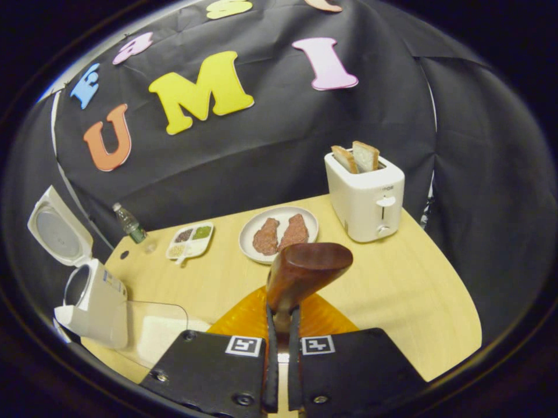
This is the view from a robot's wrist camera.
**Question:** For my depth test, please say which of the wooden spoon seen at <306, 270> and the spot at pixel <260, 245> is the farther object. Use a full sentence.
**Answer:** Looking at the wooden spoon seen at <306, 270> and the spot at pixel <260, 245>, the one further back is the spot at pixel <260, 245>.

